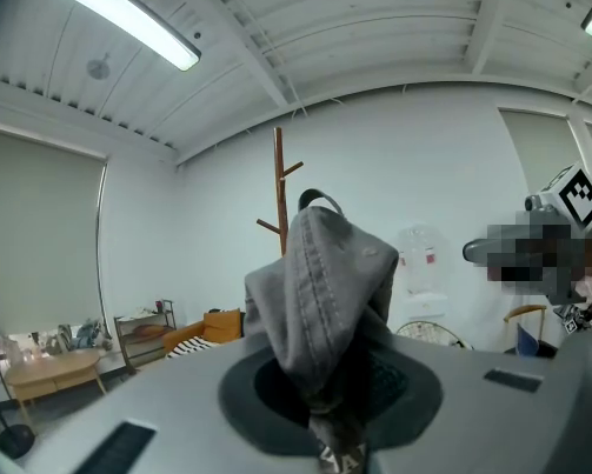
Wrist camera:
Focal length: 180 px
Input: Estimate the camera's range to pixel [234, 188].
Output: Looks like 197.7 centimetres.
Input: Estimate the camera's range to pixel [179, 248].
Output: Looks like 232.5 centimetres.
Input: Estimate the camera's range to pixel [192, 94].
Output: Looks like 142.5 centimetres.
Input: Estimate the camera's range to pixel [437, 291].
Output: Looks like 94.5 centimetres.
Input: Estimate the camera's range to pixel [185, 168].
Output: Looks like 246.3 centimetres.
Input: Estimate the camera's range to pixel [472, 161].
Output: Looks like 99.0 centimetres.
